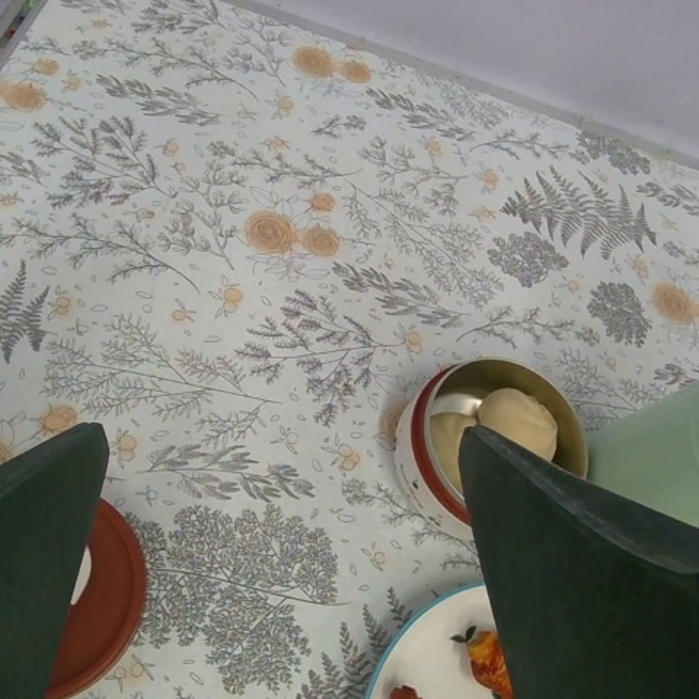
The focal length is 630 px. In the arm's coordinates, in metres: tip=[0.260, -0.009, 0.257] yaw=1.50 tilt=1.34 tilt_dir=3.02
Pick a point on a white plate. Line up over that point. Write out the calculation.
White plate: pixel (424, 663)
Spot straight below the gripper: (206, 573)
Offset right in the picture ≈ 0.130 m
Offset up in the picture ≈ -0.049 m
Picture right, in the arm's axes = (cos(yaw), sin(yaw)) = (cos(1.50), sin(1.50)) = (0.071, 0.997)
Picture up, in the arm's axes = (-sin(yaw), cos(yaw)) = (-0.997, 0.071)
Move = offset right × picture right + offset up × picture up = 0.130 × (0.071, 0.997) + (-0.049) × (-0.997, 0.071) = (0.058, 0.126) m
New position = tip + move = (0.260, -0.009) + (0.058, 0.126) = (0.318, 0.117) m
Length of the move = √(0.058² + 0.126²) = 0.139 m
Lined up already (within 0.02 m)? 0.139 ≥ 0.02, so no
